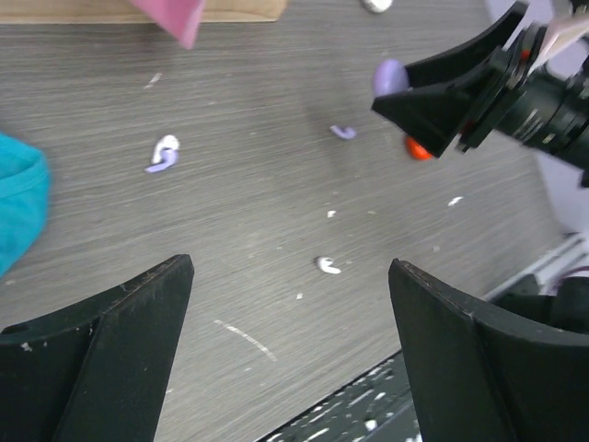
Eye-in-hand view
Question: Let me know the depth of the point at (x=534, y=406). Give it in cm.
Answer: Estimated at 6.3 cm.

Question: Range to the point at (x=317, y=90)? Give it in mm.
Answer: 459 mm from the camera.

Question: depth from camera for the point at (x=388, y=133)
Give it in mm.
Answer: Looks like 509 mm.

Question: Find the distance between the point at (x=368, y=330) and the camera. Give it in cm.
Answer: Maybe 43.8 cm.

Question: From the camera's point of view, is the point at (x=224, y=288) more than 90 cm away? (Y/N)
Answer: N

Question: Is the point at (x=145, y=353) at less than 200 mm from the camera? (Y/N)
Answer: Y

